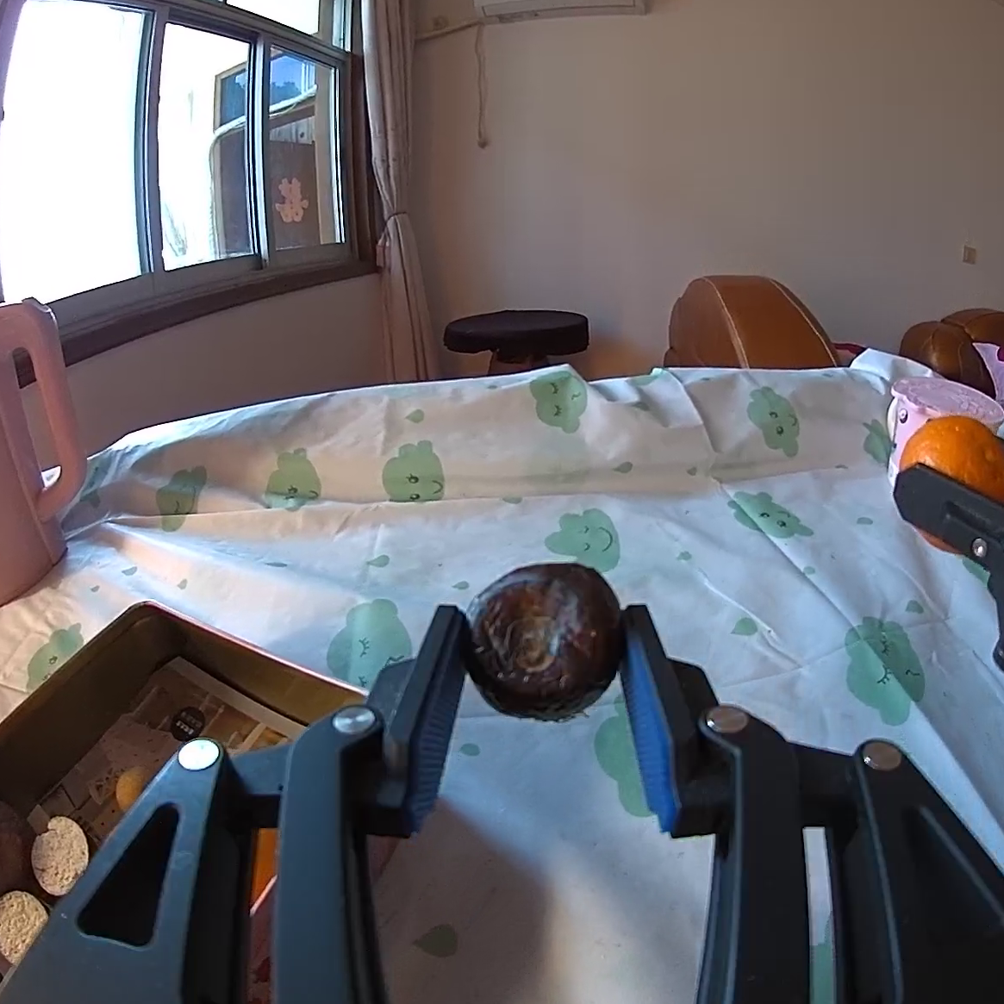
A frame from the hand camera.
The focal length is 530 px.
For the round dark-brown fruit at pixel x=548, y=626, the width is 3.2 centimetres.
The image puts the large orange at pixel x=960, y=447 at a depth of 12.3 centimetres.
